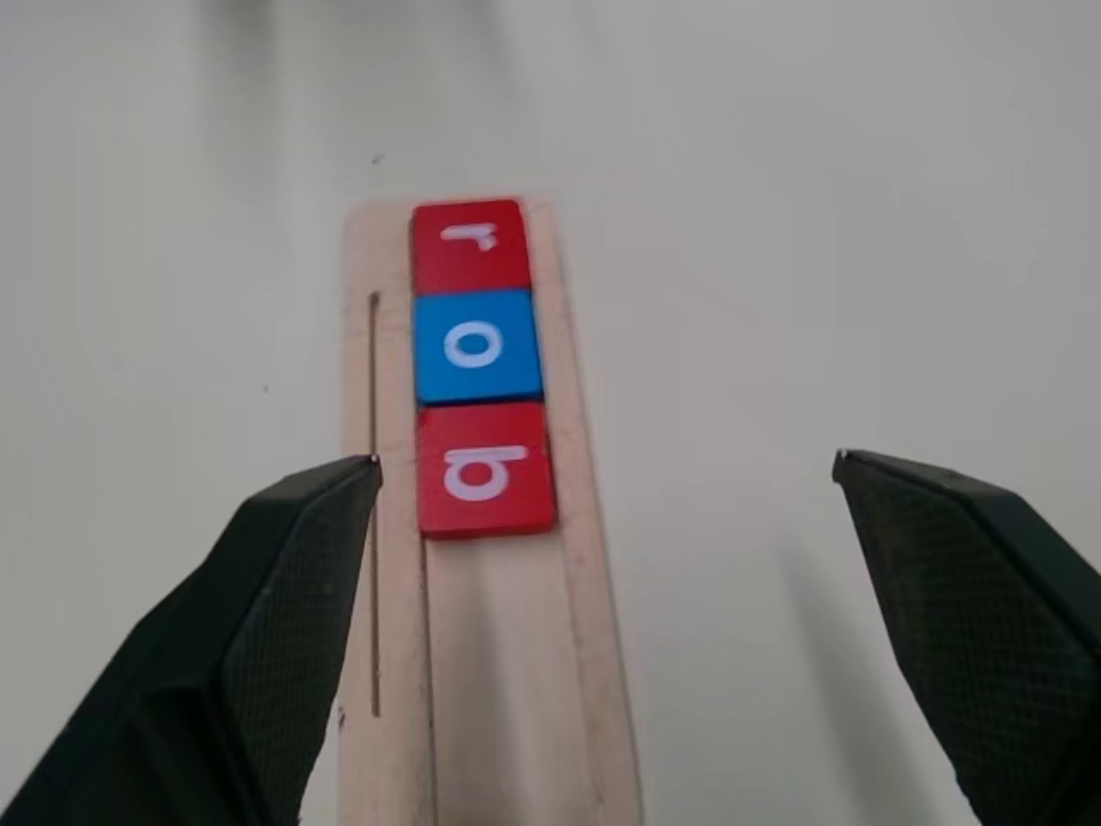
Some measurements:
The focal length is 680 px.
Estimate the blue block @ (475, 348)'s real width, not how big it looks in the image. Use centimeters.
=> Around 3.1 cm across.
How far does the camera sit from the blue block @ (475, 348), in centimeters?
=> 17.1 cm.
